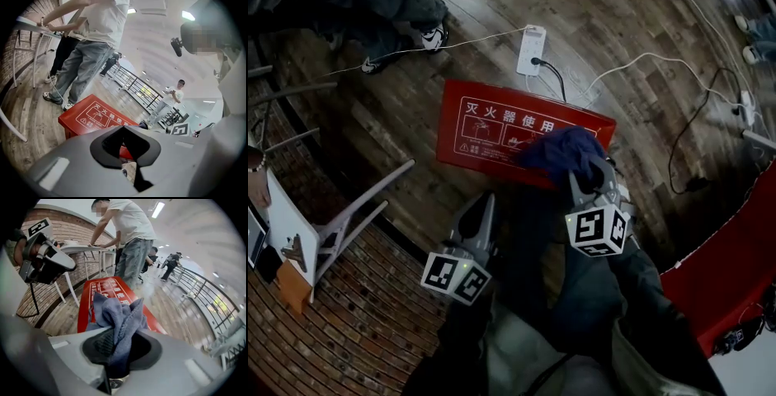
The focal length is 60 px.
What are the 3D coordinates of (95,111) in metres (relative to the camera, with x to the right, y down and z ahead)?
(-0.110, 0.057, 0.218)

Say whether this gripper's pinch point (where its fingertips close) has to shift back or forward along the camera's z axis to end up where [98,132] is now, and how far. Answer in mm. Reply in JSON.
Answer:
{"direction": "back", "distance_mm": 34}

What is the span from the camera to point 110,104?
4.362 ft

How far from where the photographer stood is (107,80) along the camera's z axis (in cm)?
273.8

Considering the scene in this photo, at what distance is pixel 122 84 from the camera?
3400mm

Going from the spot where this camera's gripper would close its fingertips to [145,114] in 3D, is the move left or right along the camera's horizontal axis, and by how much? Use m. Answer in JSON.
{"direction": "right", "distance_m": 0.924}

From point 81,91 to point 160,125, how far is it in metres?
3.284

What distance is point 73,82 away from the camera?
0.471 meters

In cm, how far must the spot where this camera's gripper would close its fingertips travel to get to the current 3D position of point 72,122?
16.1

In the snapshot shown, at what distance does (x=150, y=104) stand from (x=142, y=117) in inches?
48.43

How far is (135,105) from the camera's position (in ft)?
7.628

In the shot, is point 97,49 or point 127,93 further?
point 127,93

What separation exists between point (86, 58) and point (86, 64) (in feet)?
0.147

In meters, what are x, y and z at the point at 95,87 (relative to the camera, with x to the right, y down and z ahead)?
(-0.753, -0.297, 1.524)

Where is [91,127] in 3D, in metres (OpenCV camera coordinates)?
(-0.102, 0.096, 0.162)

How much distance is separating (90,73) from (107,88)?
1.547 m

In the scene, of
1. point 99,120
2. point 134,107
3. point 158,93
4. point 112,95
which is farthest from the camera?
point 158,93

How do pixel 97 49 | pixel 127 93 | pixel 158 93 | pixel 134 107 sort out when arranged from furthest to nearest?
pixel 127 93
pixel 158 93
pixel 134 107
pixel 97 49

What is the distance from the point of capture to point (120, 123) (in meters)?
0.249

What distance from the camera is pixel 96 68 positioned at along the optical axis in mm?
475

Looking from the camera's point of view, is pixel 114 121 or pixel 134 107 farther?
pixel 134 107

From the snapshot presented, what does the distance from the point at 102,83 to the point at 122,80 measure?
179.7 cm

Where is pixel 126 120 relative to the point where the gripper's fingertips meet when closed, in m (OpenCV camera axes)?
(0.010, 0.064, 0.180)

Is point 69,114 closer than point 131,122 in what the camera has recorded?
Yes

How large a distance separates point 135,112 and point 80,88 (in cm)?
164.3

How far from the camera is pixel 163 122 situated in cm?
271.8

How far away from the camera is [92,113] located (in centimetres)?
20.2
